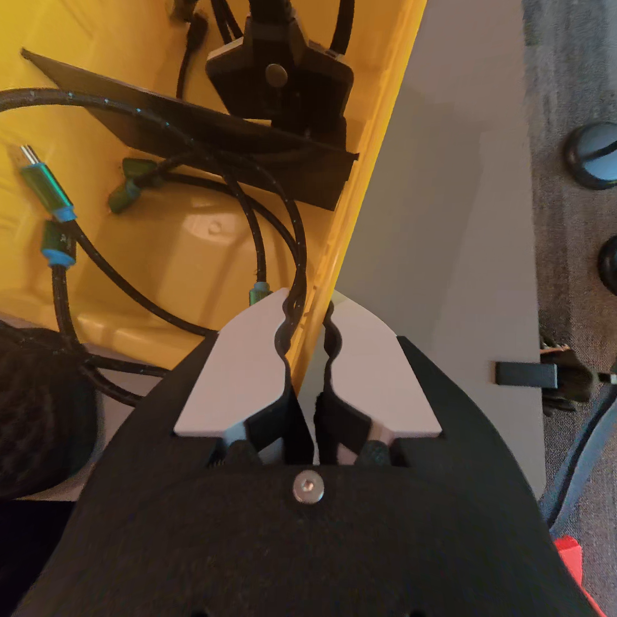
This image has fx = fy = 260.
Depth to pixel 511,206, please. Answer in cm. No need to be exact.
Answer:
22 centimeters
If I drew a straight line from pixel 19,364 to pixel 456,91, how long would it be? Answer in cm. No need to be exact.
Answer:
41 centimeters
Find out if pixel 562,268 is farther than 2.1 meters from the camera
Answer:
no
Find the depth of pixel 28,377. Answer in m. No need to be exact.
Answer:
0.19 meters
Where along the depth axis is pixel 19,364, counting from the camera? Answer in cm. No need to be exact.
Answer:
19 centimeters
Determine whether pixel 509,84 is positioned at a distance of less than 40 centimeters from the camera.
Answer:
yes
